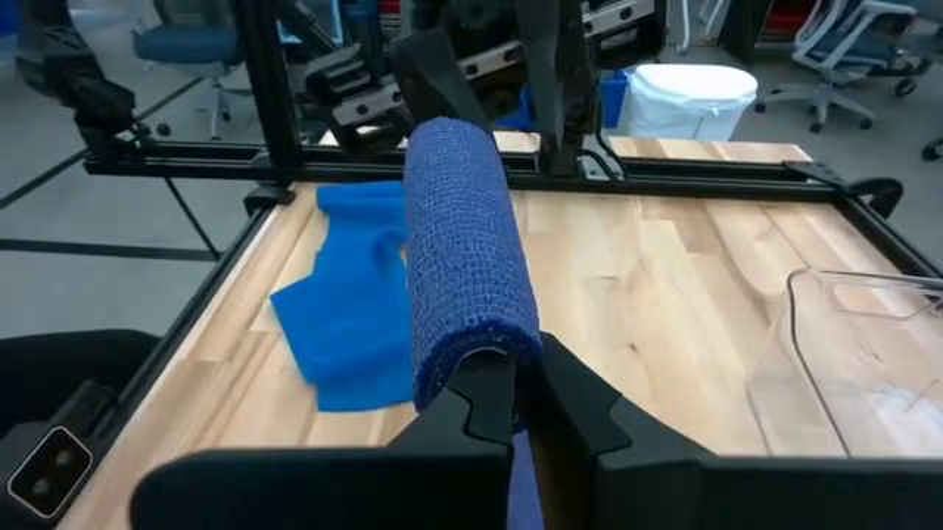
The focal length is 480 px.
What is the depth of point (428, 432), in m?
0.062
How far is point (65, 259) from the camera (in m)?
1.796
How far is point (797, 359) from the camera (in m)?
0.312
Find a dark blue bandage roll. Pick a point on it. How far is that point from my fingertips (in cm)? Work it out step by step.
Where the fingertips would meet: pixel (520, 348), depth ≈ 10.9 cm
Dark blue bandage roll: pixel (473, 302), depth ≈ 9.4 cm
Forward = object depth - fingertip depth = 9.4 - 10.9 = -1.5 cm
Right of the fingertips ≈ -1.1 cm
Down from the fingertips ≈ -1.2 cm
Distance = √(forward² + right² + down²) = √((-1.5)² + (-1.1)² + (-1.2)²) = 2.2 cm
